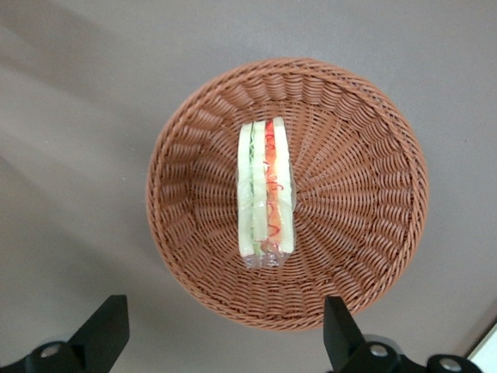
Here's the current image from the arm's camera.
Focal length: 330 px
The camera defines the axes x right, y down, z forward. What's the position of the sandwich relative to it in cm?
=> (1.3, 0.4, 30.0)
